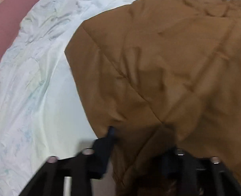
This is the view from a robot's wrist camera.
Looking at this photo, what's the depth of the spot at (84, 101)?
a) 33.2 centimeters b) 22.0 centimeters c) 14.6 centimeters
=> c) 14.6 centimeters
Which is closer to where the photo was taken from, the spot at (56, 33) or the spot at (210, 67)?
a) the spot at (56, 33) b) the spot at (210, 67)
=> b) the spot at (210, 67)
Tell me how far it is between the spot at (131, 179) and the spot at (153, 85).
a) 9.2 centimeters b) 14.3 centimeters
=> a) 9.2 centimeters
